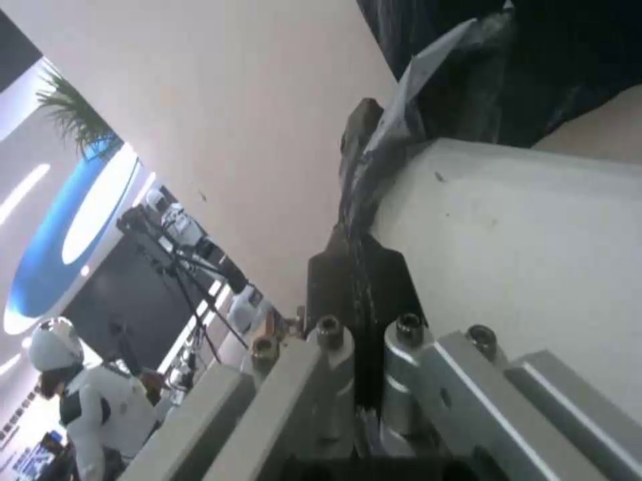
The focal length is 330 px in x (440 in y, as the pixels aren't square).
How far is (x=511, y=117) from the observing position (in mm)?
353
